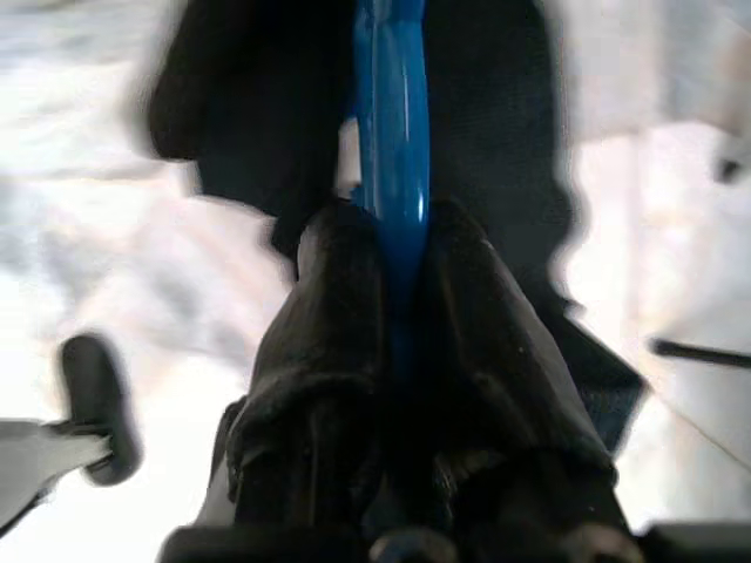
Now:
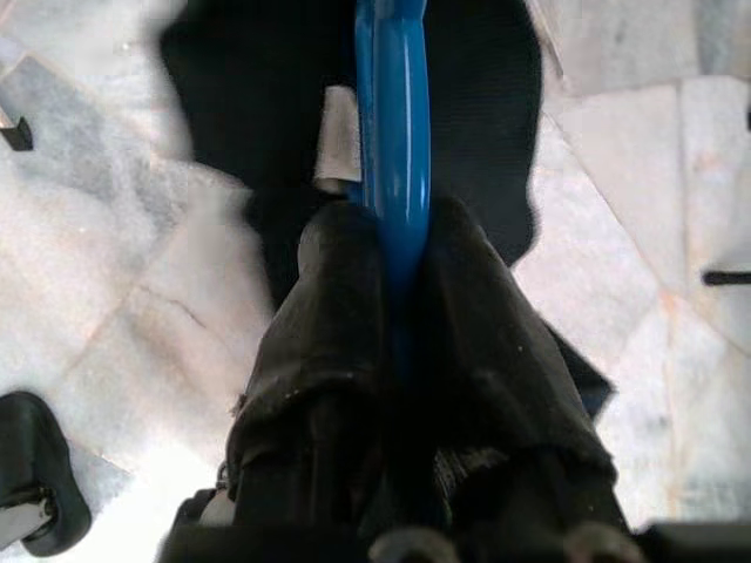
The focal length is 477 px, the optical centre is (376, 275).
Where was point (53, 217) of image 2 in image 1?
out of view
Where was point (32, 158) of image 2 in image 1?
out of view
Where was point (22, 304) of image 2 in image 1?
out of view
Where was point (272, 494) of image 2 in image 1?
on the gripper
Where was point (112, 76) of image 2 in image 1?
out of view
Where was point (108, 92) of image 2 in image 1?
out of view
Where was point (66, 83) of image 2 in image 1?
out of view
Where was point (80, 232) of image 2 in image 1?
out of view
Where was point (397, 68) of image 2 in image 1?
moved
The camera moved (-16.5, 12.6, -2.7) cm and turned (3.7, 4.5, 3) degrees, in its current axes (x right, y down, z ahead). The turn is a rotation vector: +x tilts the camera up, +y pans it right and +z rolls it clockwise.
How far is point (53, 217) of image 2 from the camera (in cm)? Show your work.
In image 1: out of view, so can't triangulate
Depth by eye ≈ 56.6 cm
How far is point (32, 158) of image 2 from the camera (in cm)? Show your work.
In image 1: out of view, so can't triangulate
Depth by eye ≈ 56.3 cm
